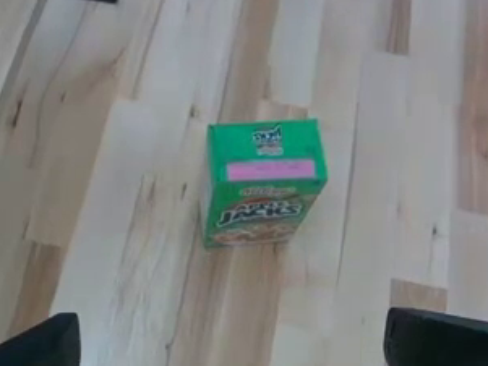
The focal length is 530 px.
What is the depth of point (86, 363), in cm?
40.0
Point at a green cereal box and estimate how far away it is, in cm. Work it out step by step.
Position in the image: (266, 159)
Endpoints: (210, 186), (326, 179)
Size in the image = sqrt((326 - 210)^2 + (186 - 179)^2) = 116 px
Actual size: about 7.2 cm
Distance from the camera = focal length * actual size / size in the image = 530 * 7.2 / 116 = 32.9 cm
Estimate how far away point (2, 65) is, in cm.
31.1
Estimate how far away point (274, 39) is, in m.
0.508
